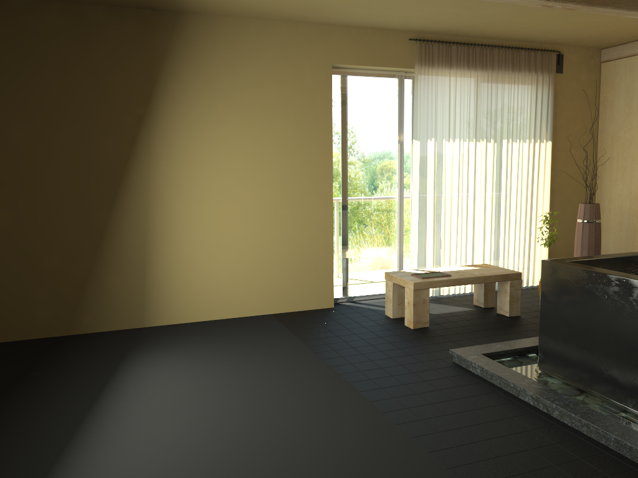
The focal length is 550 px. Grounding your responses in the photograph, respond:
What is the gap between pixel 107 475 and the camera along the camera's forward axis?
2452 mm

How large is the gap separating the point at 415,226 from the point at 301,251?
121 centimetres

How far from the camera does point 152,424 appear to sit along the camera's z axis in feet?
9.63

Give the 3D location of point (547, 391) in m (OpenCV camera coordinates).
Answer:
(1.28, 0.91, 3.11)

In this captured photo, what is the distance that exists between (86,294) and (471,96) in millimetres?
4116

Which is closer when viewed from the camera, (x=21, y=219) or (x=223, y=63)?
(x=21, y=219)

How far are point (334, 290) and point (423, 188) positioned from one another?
136 cm

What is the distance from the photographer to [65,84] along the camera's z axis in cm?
437

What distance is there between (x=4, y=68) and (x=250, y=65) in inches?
75.9

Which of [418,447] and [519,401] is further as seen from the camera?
[519,401]

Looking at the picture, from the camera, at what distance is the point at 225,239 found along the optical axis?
495 cm

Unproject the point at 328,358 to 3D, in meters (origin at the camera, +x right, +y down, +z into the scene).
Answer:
(0.07, 0.91, 3.93)

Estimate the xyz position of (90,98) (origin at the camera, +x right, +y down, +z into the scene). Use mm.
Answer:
(-1836, -1062, 4442)

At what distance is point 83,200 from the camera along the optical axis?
14.8 feet

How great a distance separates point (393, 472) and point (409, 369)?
1.29 metres

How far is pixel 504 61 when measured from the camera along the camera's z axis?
18.8ft

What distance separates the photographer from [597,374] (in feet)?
10.4

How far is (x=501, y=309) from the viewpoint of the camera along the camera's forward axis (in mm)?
5038

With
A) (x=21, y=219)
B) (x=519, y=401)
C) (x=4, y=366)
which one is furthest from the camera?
(x=21, y=219)

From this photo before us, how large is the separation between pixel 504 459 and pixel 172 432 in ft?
5.37

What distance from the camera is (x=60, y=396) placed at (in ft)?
10.9

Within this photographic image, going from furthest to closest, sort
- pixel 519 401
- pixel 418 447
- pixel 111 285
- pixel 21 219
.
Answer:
1. pixel 111 285
2. pixel 21 219
3. pixel 519 401
4. pixel 418 447
